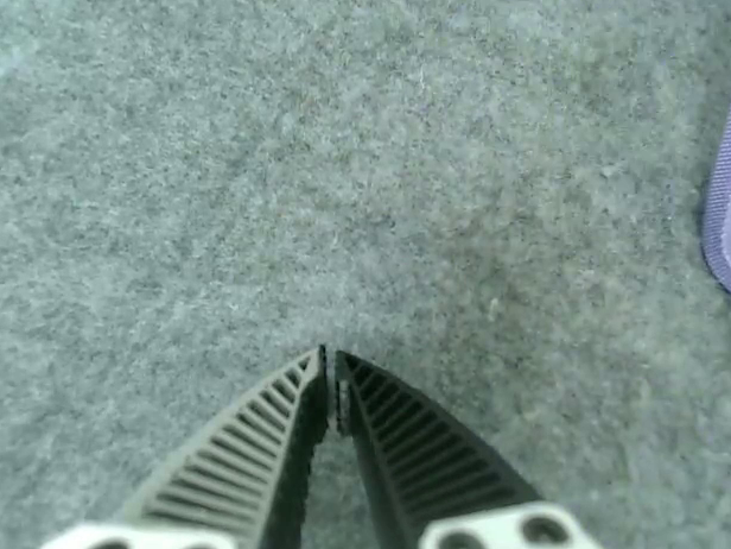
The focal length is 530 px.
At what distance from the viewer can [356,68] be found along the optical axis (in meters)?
0.173

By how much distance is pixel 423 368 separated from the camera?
0.156 metres

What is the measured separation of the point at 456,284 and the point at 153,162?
9.5 centimetres

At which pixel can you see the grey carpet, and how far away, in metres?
[348, 168], 0.165 metres

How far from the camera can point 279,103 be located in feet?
0.539

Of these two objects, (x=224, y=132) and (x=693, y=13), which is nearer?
(x=224, y=132)

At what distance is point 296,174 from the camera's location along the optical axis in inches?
6.32

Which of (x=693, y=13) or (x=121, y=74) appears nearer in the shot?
(x=121, y=74)

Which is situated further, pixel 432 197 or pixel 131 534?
pixel 432 197

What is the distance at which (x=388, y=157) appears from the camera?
0.169 metres

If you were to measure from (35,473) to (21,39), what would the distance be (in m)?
0.117

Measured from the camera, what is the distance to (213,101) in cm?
16.0

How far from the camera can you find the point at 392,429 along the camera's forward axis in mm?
103

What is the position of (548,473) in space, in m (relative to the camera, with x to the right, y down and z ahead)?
(0.054, 0.058, 0.158)

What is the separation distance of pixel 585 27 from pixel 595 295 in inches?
3.99

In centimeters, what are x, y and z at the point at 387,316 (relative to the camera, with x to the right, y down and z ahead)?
(0.6, 1.2, 15.7)

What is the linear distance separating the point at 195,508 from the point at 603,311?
140mm

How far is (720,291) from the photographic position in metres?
0.186
